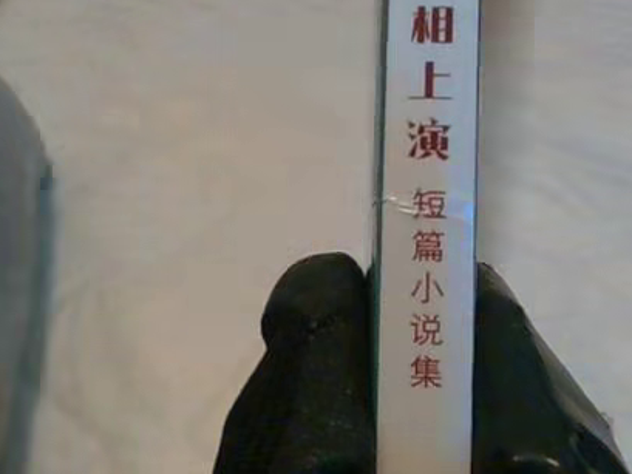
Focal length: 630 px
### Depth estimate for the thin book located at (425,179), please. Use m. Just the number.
0.066

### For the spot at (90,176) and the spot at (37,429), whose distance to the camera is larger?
spot at (90,176)

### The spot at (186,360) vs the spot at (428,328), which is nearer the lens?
spot at (428,328)

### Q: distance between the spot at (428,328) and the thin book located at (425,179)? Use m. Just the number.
0.016

